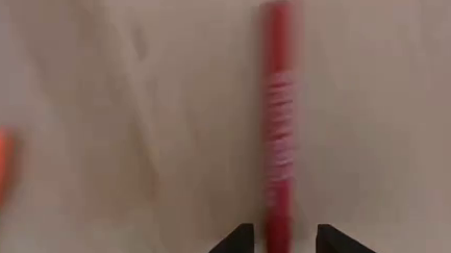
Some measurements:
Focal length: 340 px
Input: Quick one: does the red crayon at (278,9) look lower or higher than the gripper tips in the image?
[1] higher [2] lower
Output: 1
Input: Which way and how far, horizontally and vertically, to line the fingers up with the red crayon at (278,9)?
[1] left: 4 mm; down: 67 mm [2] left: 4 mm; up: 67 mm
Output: 2
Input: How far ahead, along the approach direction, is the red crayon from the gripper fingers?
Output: 11 mm
